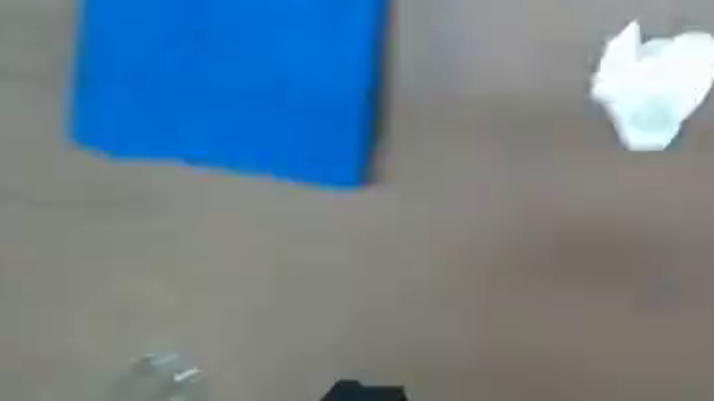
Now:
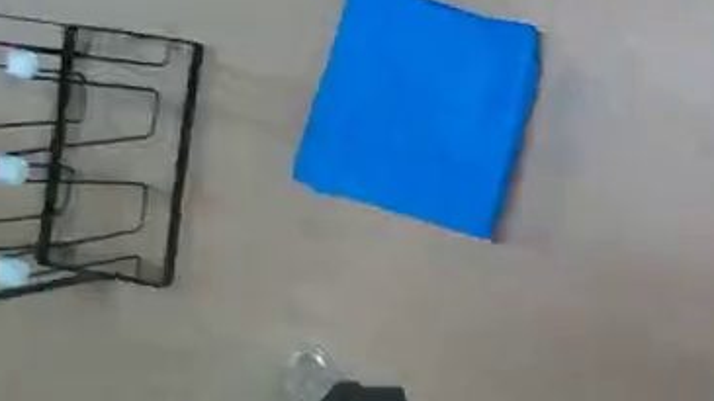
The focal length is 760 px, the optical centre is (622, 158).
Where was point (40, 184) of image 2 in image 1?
out of view
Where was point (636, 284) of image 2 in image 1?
[557, 217]
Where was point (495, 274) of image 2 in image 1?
[376, 229]
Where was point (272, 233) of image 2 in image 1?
[65, 217]
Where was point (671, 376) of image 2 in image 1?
[615, 319]
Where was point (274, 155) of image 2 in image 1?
[42, 113]
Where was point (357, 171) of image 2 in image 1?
[160, 122]
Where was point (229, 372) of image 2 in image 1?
[50, 398]
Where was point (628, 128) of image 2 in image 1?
[520, 20]
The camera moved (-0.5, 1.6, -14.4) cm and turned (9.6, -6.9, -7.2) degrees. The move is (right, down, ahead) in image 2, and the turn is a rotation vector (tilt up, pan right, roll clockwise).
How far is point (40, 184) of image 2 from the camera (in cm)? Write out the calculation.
Same point in image 1: out of view, so can't triangulate
Depth by eye: about 71.5 cm
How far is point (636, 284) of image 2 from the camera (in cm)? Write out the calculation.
Same point in image 1: (557, 217)
Lens distortion: small
Without the rotation = (557, 217) rotated by (-9.6, 6.9, 7.2) degrees = (633, 344)
Shift in y = 344 - 284 = 60 px
Pixels from centre = 344 - 158 = 186 px
Depth = (focal length * move down - pixels from centre * move ahead) / shift = (760 * 1.6 - 186 * (-14.4)) / 60 = (1216 - (-2678.4)) / 60 = 3894.4 / 60 = 64.9 cm
